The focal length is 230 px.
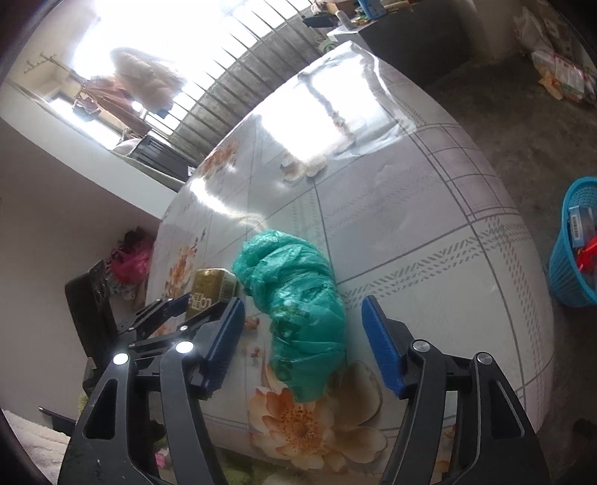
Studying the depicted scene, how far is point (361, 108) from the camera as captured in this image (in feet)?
0.724

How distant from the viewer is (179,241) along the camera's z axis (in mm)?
439

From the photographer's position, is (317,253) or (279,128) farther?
(279,128)

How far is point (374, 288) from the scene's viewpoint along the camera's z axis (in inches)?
5.54

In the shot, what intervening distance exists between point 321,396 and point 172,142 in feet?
9.793

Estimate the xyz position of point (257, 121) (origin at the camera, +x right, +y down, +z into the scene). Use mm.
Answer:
(-94, -250, 404)

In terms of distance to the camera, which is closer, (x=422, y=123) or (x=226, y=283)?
(x=422, y=123)

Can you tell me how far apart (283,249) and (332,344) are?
2.73 inches

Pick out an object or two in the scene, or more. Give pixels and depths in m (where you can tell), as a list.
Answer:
- crumpled green plastic bag (295,299): 0.125 m
- blue basket (575,243)

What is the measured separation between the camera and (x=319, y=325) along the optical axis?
11.6 cm

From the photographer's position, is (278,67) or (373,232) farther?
(278,67)

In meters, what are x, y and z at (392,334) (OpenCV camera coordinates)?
(0.035, 0.036, 0.084)

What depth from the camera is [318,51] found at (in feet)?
5.321

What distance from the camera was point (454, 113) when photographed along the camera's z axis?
63.5cm

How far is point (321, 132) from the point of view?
0.249m

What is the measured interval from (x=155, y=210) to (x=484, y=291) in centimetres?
159.8

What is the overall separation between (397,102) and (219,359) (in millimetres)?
259

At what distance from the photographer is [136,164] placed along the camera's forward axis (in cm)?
125.6
